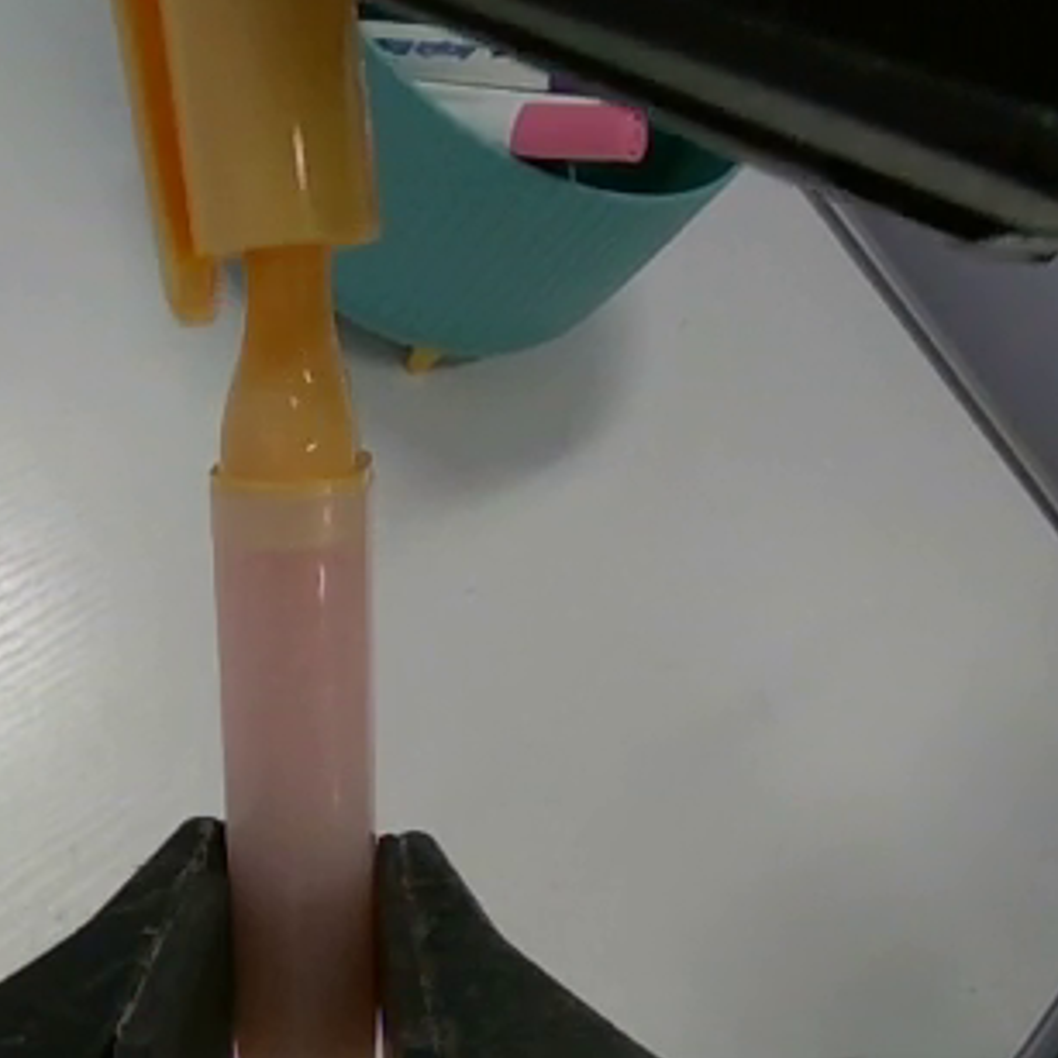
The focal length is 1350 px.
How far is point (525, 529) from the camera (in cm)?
40.9
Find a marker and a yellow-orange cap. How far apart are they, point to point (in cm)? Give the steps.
Marker: at (532, 125), depth ~ 32.1 cm
Yellow-orange cap: at (232, 12), depth ~ 9.9 cm
Offset across the image ~ 10.1 cm
Depth offset = 32.1 - 9.9 = 22.2 cm
Straight-line distance = sqrt(offset across the image**2 + depth offset**2) = sqrt(10.1**2 + 22.2**2) = 24.4 cm
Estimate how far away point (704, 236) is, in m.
0.502
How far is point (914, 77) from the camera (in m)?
0.079
